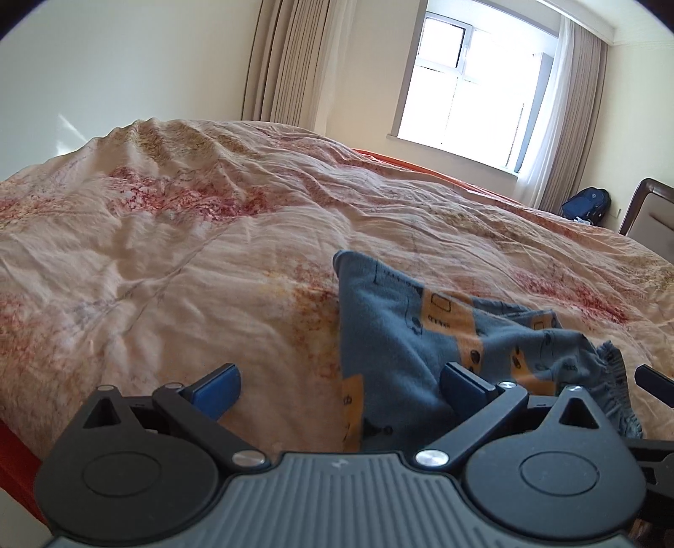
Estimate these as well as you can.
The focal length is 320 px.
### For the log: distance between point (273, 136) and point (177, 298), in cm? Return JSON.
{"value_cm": 54.4}

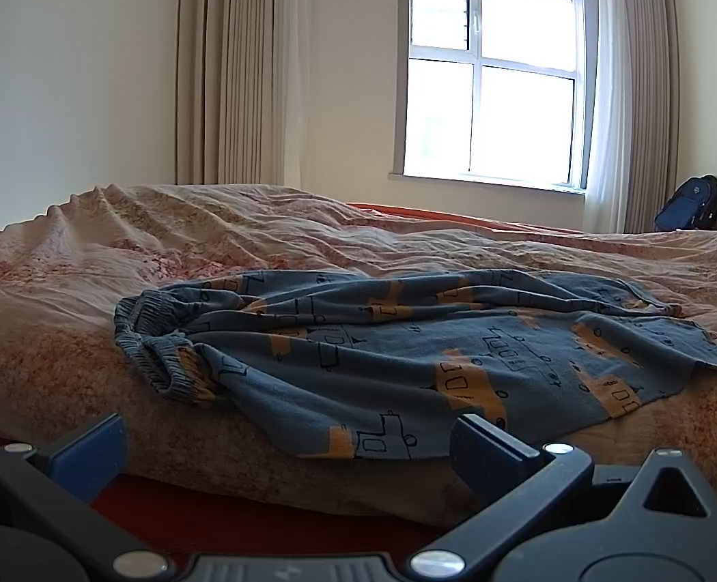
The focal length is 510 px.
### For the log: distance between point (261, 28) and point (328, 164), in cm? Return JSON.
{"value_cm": 94.3}

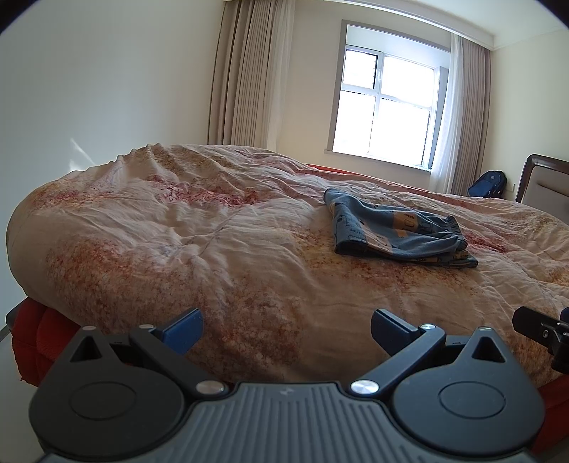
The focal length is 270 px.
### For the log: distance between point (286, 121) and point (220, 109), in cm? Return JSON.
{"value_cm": 75.4}

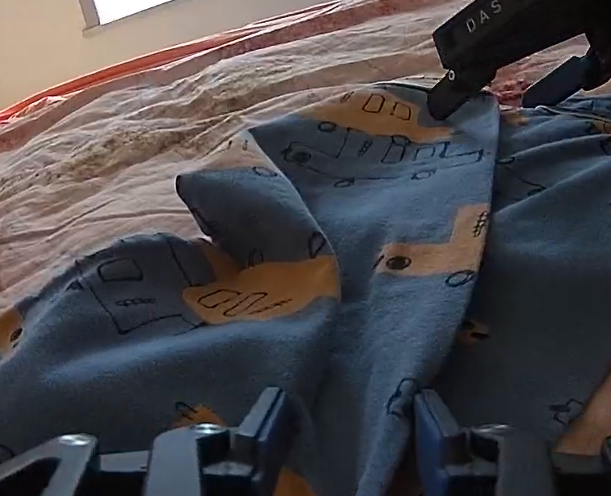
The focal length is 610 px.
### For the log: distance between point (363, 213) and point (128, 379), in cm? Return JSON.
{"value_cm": 12.3}

